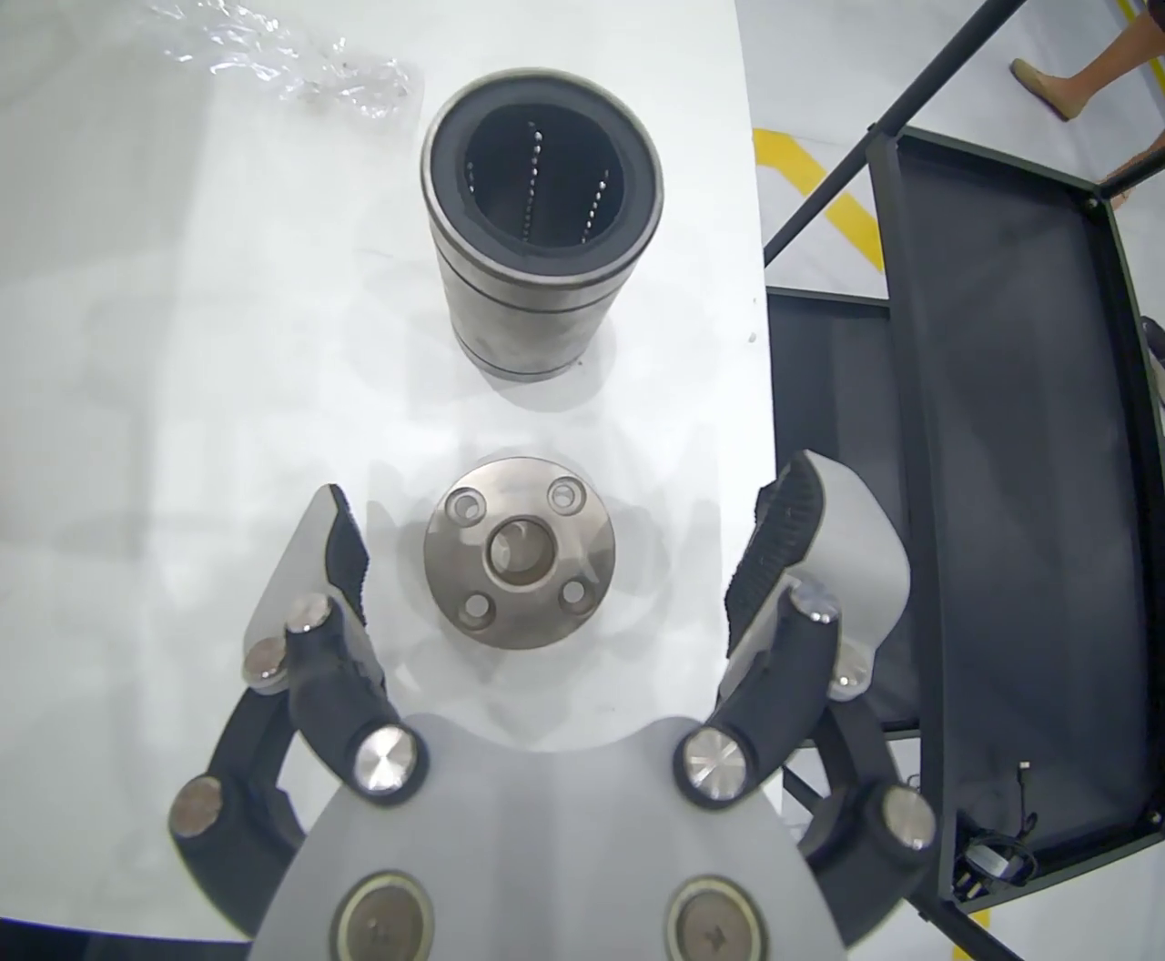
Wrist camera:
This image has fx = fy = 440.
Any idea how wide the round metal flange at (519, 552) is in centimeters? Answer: 5.5 centimeters.
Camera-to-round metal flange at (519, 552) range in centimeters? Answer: 12.3 centimeters.
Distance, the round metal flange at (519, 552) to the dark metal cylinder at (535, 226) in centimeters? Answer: 9.8 centimeters.
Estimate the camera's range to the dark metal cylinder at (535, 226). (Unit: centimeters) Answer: 13.1 centimeters.
